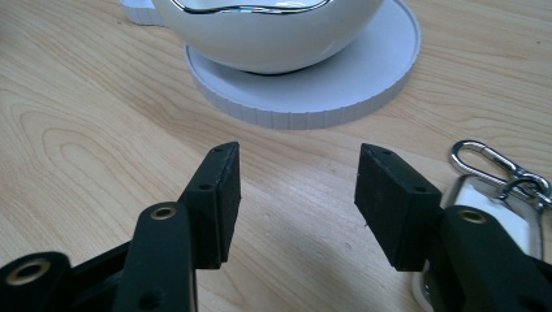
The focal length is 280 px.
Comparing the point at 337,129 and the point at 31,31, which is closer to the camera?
the point at 337,129

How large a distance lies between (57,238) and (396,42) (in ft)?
0.767

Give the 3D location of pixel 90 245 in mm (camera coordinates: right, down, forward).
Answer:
(-94, 45, 142)

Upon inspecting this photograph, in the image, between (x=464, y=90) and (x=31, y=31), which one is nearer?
(x=464, y=90)

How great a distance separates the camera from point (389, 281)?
0.124m

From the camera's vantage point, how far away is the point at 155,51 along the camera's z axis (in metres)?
0.226

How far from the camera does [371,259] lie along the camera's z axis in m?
0.129

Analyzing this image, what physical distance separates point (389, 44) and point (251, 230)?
15.1cm

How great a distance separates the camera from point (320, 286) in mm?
125

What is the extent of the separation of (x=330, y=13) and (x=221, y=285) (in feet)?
0.428

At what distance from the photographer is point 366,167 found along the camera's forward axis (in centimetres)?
9.8

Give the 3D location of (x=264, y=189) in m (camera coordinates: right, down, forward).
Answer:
(-0.006, 0.018, 0.153)

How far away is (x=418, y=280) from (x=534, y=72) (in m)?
0.169

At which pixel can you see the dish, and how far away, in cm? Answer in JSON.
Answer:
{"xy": [365, 85], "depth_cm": 17.0}

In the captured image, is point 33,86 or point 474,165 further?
point 33,86

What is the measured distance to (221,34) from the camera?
0.424ft

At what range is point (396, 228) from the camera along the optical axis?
7.8 cm

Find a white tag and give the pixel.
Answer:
(499, 215)

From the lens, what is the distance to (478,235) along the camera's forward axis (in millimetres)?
62

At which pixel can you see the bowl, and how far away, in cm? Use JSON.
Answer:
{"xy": [267, 33], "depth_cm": 12.6}
